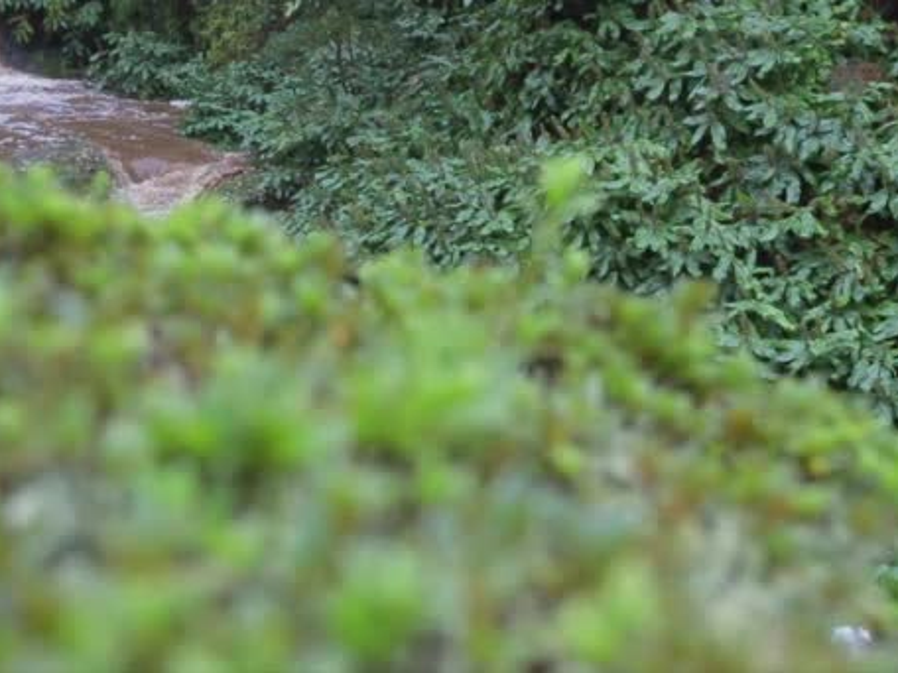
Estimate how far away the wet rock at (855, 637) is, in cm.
127.7
